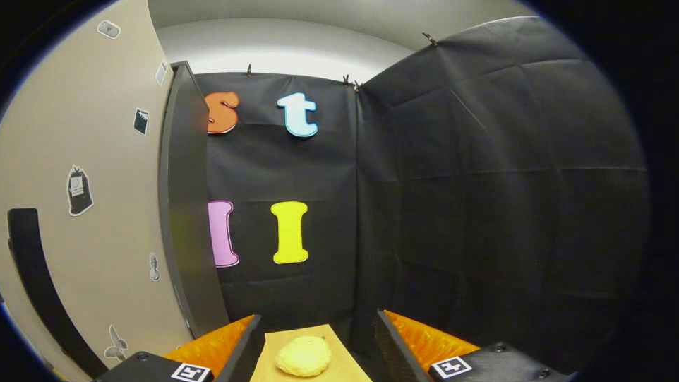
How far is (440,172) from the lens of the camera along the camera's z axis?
24.40 inches

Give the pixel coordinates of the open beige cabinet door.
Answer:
[95,237]

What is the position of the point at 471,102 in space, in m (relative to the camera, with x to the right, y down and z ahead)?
(0.363, -0.280, 0.496)

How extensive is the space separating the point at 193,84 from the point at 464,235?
2.590 ft

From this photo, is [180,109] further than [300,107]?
No

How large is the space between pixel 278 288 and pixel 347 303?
0.351 metres

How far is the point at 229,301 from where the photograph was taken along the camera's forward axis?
2.384 feet

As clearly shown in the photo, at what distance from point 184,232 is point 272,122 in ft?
2.154

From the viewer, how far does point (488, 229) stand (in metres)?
0.468

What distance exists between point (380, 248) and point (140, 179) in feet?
2.650

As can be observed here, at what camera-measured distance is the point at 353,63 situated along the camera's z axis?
3.639 feet

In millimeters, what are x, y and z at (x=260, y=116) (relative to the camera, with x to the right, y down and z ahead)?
(-311, -356, 840)

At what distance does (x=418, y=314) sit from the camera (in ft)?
2.041

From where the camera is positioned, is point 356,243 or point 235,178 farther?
point 356,243

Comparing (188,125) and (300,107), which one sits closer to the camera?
(188,125)

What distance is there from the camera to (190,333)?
10.46 inches

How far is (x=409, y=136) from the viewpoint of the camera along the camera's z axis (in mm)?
727

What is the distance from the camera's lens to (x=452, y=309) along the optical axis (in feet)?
1.692
